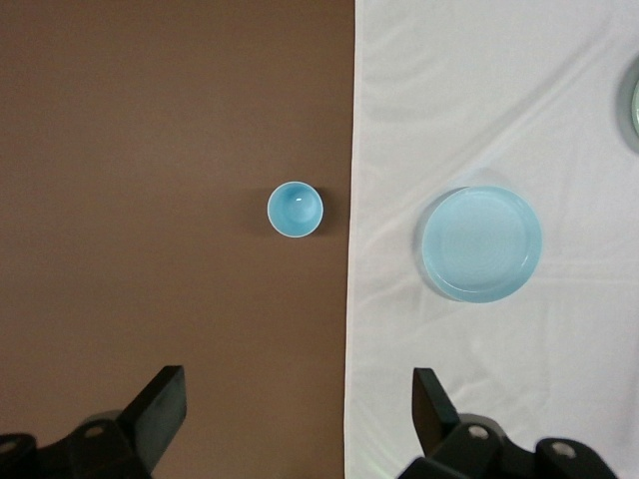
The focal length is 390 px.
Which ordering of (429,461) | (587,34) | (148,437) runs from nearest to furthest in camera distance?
(429,461) < (148,437) < (587,34)

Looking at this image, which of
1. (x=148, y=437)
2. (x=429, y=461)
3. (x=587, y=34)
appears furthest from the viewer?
(x=587, y=34)

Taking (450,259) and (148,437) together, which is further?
(450,259)

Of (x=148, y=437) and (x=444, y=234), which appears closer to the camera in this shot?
(x=148, y=437)

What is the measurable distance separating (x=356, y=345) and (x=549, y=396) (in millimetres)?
335

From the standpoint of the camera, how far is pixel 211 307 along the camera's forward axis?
2.099ft

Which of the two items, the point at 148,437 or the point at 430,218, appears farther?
the point at 430,218

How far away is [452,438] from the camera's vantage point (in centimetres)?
10.3

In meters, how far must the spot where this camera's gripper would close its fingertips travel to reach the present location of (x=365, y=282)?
0.467

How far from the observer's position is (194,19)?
57.7 cm

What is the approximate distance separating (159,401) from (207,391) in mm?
587

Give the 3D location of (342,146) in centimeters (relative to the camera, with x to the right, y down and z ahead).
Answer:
(3.1, -15.0, 59.5)

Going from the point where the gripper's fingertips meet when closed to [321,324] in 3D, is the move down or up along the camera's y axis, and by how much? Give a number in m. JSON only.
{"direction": "down", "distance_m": 0.071}

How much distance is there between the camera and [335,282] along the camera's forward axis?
627 millimetres

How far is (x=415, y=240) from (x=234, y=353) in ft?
1.159

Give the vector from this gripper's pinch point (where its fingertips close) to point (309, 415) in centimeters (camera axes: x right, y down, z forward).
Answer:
(-1.3, 23.2, 49.7)

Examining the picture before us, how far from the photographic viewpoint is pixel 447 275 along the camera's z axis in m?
0.613

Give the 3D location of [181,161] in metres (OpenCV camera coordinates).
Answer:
(-0.223, -0.130, 0.607)

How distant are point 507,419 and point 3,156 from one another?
93.4cm

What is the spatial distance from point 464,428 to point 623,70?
2.233 ft

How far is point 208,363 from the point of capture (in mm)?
653

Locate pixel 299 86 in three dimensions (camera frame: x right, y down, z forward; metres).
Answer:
(-0.036, -0.239, 0.585)

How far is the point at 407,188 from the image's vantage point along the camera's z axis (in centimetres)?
60.0

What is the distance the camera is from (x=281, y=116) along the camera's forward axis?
592 mm

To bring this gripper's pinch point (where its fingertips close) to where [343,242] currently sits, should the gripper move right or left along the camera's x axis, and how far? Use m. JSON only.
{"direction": "right", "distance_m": 0.044}

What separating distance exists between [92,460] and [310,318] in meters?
0.552

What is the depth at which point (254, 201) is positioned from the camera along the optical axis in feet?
2.011
